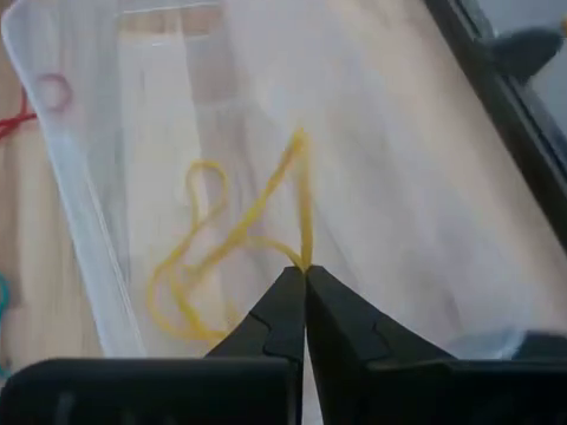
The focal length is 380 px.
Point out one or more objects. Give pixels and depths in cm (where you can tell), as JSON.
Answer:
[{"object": "bin", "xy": [65, 177], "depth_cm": 20.2}, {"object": "yellow band", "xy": [241, 224]}]

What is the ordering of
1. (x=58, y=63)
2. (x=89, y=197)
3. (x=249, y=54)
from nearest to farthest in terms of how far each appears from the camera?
1. (x=89, y=197)
2. (x=58, y=63)
3. (x=249, y=54)

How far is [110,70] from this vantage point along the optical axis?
243 mm

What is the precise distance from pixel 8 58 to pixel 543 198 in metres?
0.363

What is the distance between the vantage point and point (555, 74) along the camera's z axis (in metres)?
1.930

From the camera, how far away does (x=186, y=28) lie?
0.275 meters

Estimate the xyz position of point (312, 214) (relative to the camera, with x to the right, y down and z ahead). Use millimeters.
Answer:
(17, 1, 227)

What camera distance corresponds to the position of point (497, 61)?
0.308 meters

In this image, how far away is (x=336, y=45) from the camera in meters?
0.305

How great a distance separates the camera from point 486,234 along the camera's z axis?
25.1 cm

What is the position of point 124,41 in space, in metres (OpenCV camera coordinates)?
(-0.108, -0.116, 0.257)

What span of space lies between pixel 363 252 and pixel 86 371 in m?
0.199

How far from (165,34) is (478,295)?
266mm

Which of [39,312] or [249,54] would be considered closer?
[39,312]

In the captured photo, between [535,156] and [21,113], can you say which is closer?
[21,113]

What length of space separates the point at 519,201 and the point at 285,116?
172 millimetres

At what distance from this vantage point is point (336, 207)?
9.19 inches

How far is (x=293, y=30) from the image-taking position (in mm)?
301
